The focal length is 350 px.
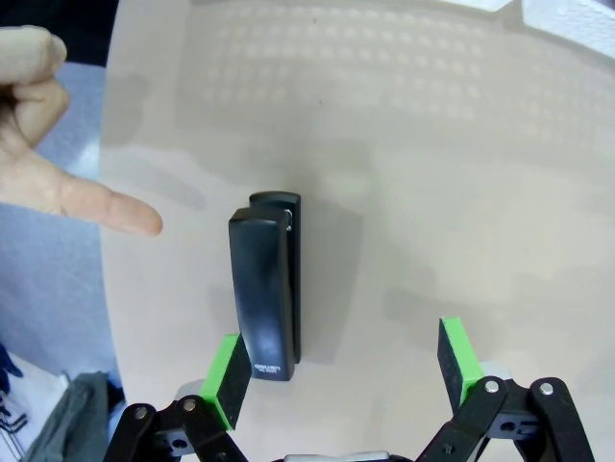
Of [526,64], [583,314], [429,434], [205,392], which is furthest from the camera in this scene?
[429,434]

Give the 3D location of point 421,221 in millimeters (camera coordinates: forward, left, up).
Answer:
(216, -72, 9)

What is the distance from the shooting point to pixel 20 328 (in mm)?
1494

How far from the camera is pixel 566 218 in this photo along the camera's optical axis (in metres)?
0.201

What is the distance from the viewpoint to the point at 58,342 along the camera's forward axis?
145.0cm

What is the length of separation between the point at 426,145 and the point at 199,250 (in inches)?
6.61

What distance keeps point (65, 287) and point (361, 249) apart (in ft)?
5.436

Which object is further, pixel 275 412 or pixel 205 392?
pixel 275 412

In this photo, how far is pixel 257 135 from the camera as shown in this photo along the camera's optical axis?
0.710 ft

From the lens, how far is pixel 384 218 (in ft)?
0.715

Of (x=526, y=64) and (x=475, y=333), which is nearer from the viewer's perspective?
(x=526, y=64)

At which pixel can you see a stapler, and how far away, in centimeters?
(267,285), 18.3 centimeters

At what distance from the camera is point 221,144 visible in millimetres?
220

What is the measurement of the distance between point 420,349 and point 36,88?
0.281 metres

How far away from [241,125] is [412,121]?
0.358ft

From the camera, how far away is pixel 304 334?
241mm

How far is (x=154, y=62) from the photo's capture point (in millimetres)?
213

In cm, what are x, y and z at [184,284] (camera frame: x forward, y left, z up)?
(24.5, 9.3, -3.6)
